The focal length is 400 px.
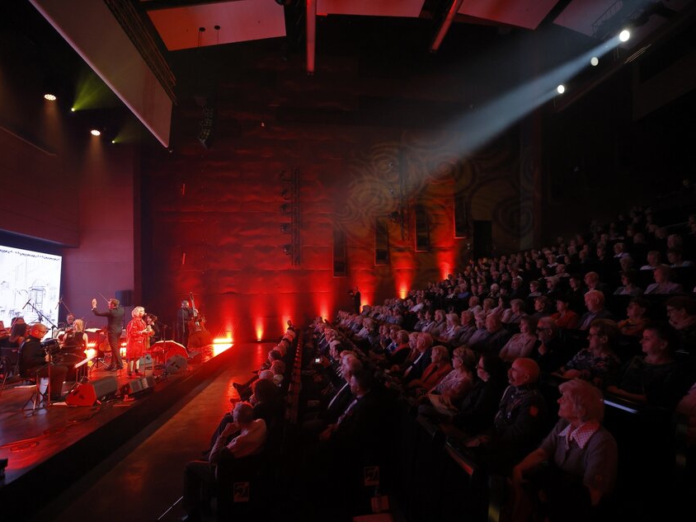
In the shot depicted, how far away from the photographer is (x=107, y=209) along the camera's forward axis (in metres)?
10.4

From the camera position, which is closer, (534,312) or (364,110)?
(534,312)

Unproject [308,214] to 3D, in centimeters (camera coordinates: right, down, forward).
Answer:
(-118, -141, 1238)

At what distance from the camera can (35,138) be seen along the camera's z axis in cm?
808

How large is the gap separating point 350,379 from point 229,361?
22.4 feet

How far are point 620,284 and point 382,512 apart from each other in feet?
14.2

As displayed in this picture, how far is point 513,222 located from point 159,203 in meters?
10.7

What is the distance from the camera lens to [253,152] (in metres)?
12.4

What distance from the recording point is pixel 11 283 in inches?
297

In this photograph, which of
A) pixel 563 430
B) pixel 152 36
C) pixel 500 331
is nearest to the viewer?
pixel 563 430

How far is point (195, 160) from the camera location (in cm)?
1214

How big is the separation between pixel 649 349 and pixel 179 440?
4323 millimetres

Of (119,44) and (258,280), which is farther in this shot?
(258,280)

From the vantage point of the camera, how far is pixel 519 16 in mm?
8548

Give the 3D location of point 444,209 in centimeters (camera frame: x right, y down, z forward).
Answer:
(306, -161, 1263)

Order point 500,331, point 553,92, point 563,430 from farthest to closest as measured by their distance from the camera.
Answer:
point 553,92, point 500,331, point 563,430

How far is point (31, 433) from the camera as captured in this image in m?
3.73

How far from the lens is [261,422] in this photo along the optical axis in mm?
2548

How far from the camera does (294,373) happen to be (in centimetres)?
496

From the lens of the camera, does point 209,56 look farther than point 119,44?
Yes

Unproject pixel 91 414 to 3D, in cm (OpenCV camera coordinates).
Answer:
(-265, 159, 428)

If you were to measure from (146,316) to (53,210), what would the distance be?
339cm

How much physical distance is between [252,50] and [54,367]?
1018cm
